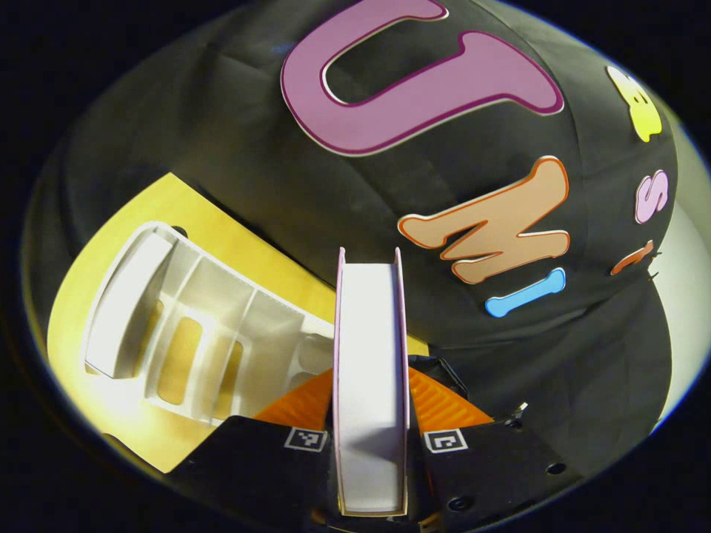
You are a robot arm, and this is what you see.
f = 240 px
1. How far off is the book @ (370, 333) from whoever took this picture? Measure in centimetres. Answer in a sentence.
The range from the camera to the book @ (370, 333) is 10.8 centimetres.
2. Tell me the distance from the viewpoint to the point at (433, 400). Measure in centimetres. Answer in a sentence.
From the lens, the point at (433, 400) is about 8.8 centimetres away.
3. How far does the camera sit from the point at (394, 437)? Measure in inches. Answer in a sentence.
The camera is separated from the point at (394, 437) by 3.0 inches.
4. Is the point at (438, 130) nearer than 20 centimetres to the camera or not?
no
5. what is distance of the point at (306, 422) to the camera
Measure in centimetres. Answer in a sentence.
The point at (306, 422) appears at a camera distance of 7.4 centimetres.
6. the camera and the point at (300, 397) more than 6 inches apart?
no
